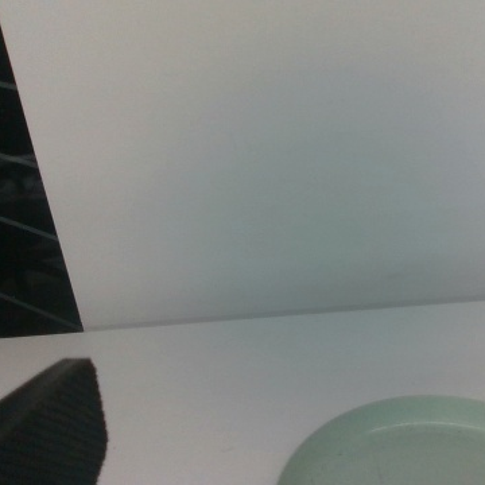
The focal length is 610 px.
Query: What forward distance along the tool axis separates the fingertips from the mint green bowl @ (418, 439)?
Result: The mint green bowl @ (418, 439) is 22.9 centimetres ahead.
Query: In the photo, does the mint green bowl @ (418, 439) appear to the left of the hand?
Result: no
